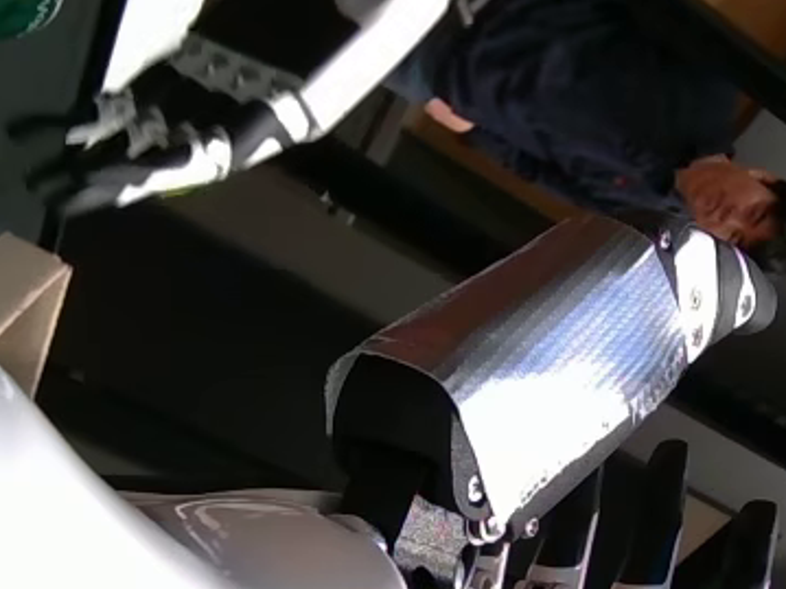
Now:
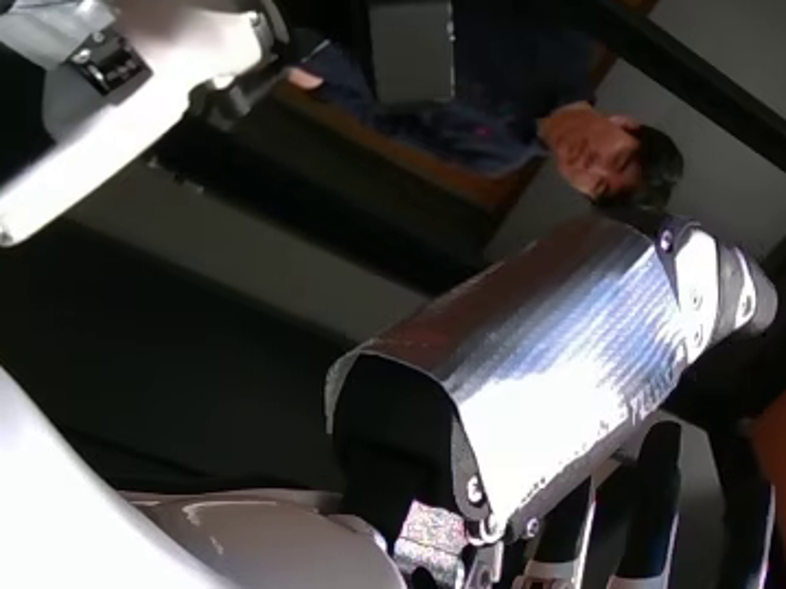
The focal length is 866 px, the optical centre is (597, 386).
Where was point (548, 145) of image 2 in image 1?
[685, 197]
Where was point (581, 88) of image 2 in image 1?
[720, 140]
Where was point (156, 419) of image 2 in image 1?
[288, 434]
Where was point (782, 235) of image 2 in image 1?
out of view
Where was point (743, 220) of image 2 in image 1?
out of view
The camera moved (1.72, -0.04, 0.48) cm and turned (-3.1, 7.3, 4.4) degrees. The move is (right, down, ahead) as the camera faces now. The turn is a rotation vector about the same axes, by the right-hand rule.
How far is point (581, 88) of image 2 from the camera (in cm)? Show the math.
In image 1: (720, 140)
Lens distortion: small
With the camera's turn undone = (720, 140) rotated by (3.1, -7.3, -4.4) degrees = (589, 86)
Disparity in x = 589 - 581 = 8 px, too small to triangulate
Depth by eye ≈ 168.3 cm
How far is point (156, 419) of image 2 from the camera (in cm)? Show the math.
In image 1: (288, 434)
Lens distortion: small
With the camera's turn undone = (288, 434) rotated by (3.1, -7.3, -4.4) degrees = (161, 418)
Disparity in x = 161 - 156 = 5 px, too small to triangulate
Depth by eye ≈ 270.0 cm
